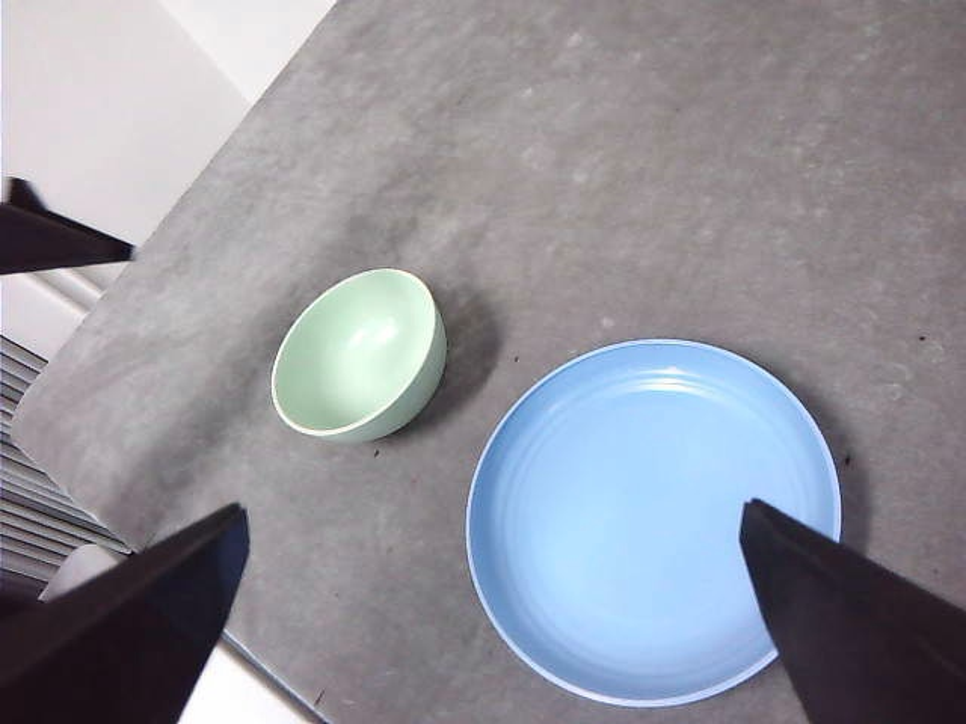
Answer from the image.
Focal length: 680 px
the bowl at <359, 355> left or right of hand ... Left.
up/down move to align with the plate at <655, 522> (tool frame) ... Down by 14.6 cm.
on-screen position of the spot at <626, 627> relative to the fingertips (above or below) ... Below.
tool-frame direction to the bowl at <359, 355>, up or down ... Down.
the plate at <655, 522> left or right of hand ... Right.
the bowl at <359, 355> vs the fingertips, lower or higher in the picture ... Higher.
